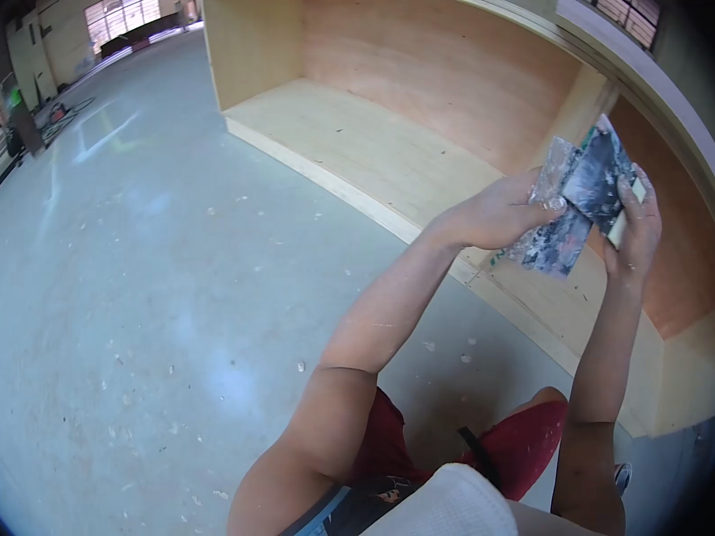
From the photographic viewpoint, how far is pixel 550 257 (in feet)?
0.795

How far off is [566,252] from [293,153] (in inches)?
41.21

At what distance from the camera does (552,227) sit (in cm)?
22.5

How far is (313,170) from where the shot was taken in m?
1.013

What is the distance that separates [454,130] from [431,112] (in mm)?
135

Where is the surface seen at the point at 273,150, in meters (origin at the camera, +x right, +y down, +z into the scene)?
(-0.364, -0.518, 1.087)

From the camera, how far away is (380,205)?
0.904 metres

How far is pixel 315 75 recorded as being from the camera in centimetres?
131.7

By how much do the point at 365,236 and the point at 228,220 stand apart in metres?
0.491

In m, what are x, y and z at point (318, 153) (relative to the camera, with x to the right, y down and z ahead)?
(-0.151, -0.451, 1.006)

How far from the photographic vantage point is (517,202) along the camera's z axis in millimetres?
206

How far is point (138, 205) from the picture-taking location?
0.876 m

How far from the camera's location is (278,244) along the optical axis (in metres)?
0.823

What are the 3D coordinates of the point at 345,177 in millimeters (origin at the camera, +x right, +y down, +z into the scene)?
(-40, -327, 951)

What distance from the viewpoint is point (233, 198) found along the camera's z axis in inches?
38.20
